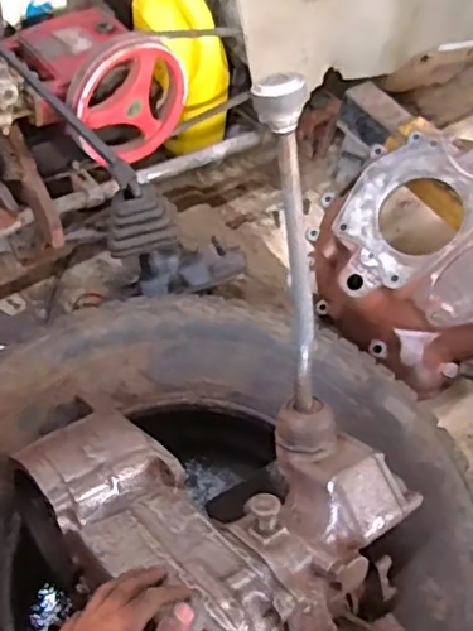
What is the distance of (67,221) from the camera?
120.3 cm

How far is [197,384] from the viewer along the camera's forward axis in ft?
3.005

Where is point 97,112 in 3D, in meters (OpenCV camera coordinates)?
(-0.201, -0.286, 1.016)

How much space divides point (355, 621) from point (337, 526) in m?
0.104

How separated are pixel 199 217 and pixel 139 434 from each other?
2.025 feet

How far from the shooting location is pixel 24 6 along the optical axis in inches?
42.69

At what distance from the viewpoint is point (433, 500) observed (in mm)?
804

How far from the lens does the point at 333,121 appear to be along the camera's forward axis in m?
1.325

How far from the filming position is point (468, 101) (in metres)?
1.510

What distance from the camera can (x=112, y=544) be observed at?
0.635 meters

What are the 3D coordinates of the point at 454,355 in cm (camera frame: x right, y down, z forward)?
(31.3, 6.2, 104.4)

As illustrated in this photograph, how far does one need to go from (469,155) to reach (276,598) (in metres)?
0.647

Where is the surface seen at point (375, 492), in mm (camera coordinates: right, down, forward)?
(134, 175, 685)

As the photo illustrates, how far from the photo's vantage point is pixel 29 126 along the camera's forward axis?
103.9 centimetres

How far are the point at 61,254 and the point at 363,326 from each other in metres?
0.500

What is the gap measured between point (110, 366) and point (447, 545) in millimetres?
446

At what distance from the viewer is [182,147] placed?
1236mm

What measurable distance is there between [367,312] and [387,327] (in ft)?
0.142
